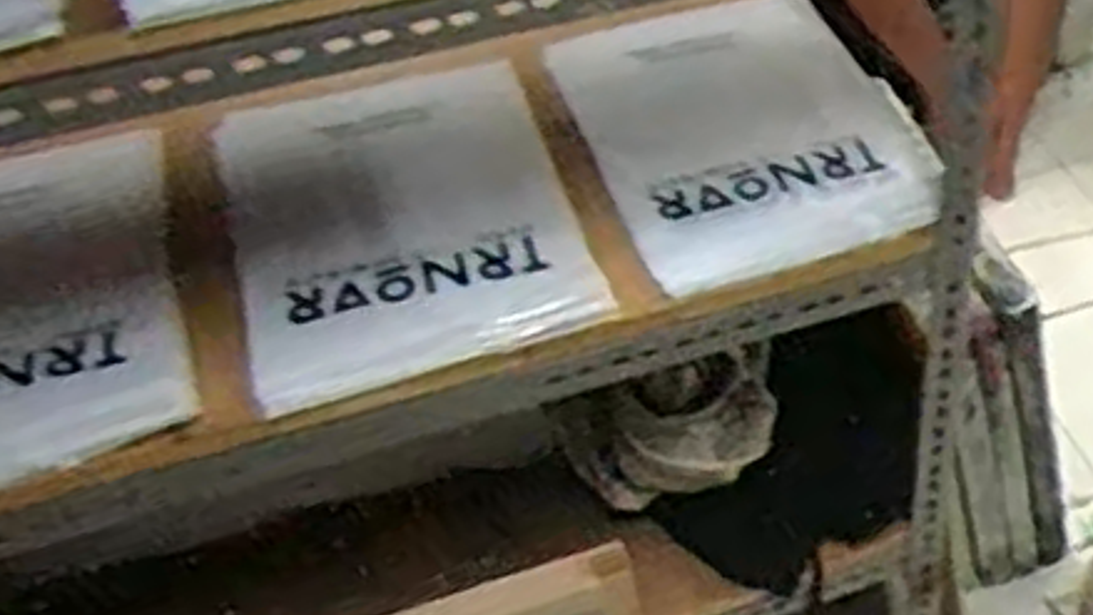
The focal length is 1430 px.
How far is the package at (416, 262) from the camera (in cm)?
111.1
